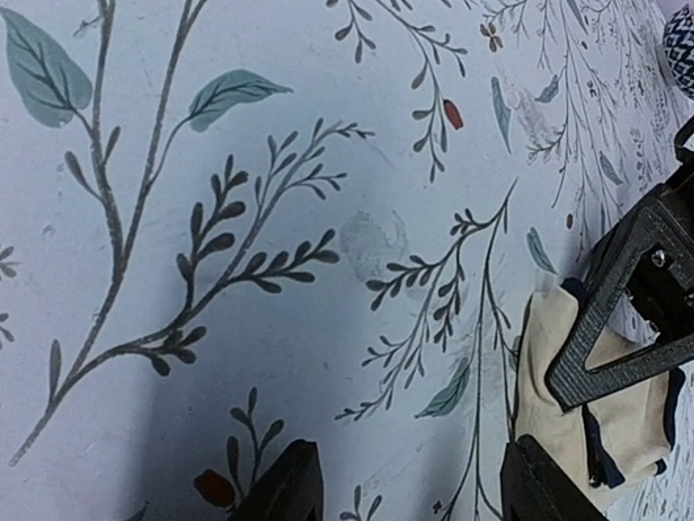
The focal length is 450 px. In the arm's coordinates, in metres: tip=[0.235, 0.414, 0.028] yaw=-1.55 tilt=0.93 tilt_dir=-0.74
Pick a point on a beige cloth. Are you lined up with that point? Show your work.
Beige cloth: at (630, 415)
Where the gripper would land if lowered straight down: (360, 440)
Gap right in the image ≈ 0.151 m
Gap up in the image ≈ -0.025 m (as if seen from straight overhead; perspective puts the point's pixel above the landing spot)
Image right, in the arm's axes = (cos(yaw), sin(yaw)) = (cos(-1.55), sin(-1.55)) = (0.021, -1.000)
Image up, in the arm's axes = (-sin(yaw), cos(yaw)) = (1.000, 0.021)
Move = gap right · image right + gap up · image up = 0.151 · (0.021, -1.000) + (-0.025) · (1.000, 0.021) = (-0.022, -0.152) m
New position = tip + move = (0.235, 0.414) + (-0.022, -0.152) = (0.213, 0.262) m
Distance to move = √((-0.022)² + (-0.152)²) = 0.154 m
Lined up (within 0.02 m)? 0.154 ≥ 0.02, so no
